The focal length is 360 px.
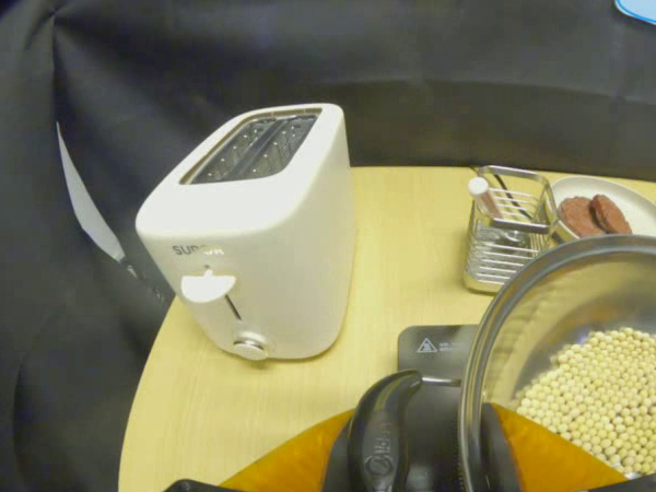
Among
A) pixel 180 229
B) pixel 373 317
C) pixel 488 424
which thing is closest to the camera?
pixel 488 424

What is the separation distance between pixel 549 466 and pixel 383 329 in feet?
0.840

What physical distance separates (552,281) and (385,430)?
0.440 ft

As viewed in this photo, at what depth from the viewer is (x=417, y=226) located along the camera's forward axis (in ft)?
1.444

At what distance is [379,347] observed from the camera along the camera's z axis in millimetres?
308

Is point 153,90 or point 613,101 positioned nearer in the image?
point 613,101

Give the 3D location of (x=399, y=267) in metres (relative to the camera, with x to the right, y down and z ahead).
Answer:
(0.081, 0.027, 0.389)

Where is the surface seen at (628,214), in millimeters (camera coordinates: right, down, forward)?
(457, -63, 392)

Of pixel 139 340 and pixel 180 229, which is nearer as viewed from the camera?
pixel 180 229

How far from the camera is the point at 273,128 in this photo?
335mm

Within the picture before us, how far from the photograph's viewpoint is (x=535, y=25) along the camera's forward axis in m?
0.344

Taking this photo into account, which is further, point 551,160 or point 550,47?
point 551,160

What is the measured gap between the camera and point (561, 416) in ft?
0.469

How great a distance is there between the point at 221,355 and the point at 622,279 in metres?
0.352

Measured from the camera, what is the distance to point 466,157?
1.729 feet

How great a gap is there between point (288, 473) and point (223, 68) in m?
0.571

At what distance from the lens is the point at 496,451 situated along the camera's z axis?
85mm

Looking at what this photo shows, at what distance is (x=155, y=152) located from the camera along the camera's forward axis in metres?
0.597

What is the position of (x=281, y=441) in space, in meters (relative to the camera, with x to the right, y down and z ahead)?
(-0.049, 0.178, 0.246)

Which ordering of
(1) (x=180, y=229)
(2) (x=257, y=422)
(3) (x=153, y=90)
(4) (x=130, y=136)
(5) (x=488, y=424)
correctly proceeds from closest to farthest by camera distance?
(5) (x=488, y=424) → (1) (x=180, y=229) → (2) (x=257, y=422) → (3) (x=153, y=90) → (4) (x=130, y=136)

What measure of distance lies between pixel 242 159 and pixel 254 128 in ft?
0.260

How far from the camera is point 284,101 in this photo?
503mm

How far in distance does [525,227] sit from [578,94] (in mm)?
361
